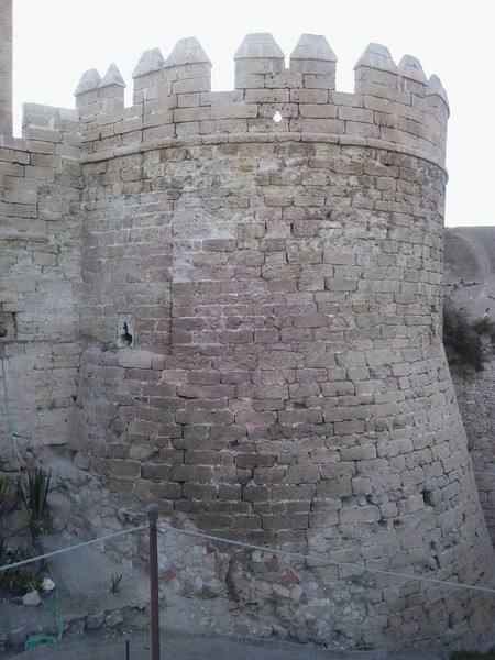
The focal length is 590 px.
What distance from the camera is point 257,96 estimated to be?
5238 mm

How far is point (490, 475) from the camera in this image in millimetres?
8266

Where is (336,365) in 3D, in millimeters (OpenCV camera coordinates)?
(808, 326, 5352)

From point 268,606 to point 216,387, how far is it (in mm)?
1963

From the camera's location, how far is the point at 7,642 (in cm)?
479

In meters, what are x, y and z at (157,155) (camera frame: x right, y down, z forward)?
(-0.84, -1.64, 5.52)

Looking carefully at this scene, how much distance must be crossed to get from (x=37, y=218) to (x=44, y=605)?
147 inches

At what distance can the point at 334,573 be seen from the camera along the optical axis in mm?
5172

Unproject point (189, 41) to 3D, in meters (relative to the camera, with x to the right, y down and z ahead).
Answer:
(-0.53, -2.65, 5.38)

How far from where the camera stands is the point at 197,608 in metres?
5.18

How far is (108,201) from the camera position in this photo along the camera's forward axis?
19.4 ft

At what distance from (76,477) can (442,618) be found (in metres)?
3.83

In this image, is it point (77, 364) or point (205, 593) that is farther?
point (77, 364)

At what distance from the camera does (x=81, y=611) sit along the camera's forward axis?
5145 mm

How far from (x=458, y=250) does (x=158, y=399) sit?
537 cm

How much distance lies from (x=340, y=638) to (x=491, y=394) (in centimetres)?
452

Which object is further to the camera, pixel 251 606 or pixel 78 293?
pixel 78 293

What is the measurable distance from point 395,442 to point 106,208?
3663mm

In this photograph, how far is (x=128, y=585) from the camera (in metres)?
5.38

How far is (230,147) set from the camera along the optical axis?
531 centimetres

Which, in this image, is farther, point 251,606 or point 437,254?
point 437,254
